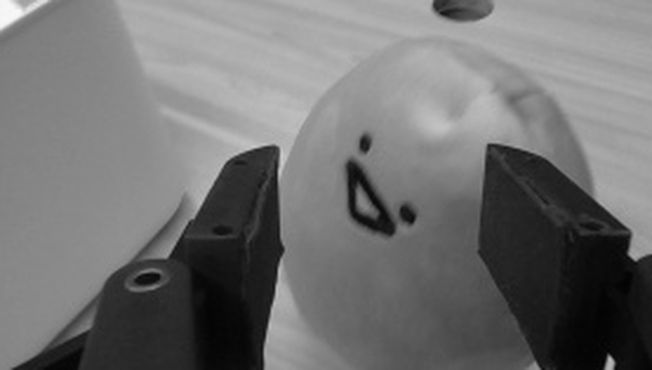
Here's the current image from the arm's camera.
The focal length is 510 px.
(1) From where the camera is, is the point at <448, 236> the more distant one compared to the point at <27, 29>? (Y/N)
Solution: N.
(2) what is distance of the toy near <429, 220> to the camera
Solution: 0.134 meters.
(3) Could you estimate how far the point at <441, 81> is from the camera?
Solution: 0.139 meters.
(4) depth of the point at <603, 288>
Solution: 0.073 meters.
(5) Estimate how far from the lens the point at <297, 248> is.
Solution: 0.180 meters.
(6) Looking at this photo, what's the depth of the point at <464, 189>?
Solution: 0.125 meters.
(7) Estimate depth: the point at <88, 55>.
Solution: 0.197 meters.
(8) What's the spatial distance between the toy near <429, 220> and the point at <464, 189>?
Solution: 0.014 meters.
